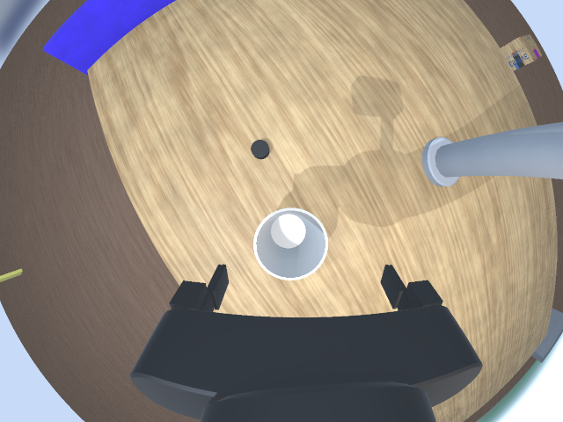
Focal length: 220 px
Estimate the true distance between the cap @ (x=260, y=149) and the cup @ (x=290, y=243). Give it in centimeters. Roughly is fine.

15 centimetres.

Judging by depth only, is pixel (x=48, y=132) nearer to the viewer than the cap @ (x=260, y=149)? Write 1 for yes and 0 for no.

0

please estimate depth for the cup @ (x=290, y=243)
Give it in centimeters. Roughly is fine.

34 centimetres.

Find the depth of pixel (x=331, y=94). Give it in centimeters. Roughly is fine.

33 centimetres.

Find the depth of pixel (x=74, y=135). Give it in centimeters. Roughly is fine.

101 centimetres.

